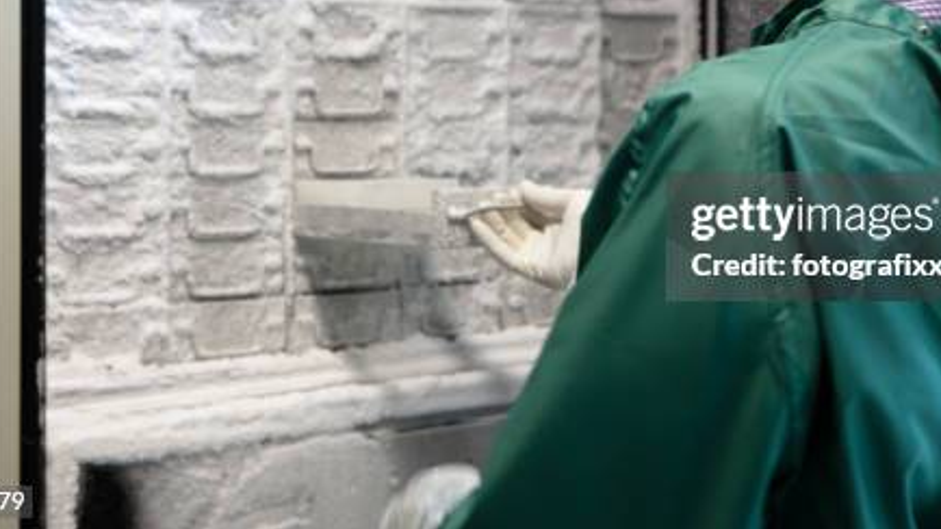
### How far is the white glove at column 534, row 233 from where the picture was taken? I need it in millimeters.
About 1985 millimeters.

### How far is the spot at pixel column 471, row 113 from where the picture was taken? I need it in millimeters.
About 2221 millimeters.

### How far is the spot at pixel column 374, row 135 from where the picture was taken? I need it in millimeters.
About 2152 millimeters.

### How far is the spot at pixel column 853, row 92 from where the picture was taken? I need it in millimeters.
About 1383 millimeters.

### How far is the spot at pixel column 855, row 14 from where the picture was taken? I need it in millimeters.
About 1453 millimeters.

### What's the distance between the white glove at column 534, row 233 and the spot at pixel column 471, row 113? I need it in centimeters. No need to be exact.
Somewhere around 27 centimeters.

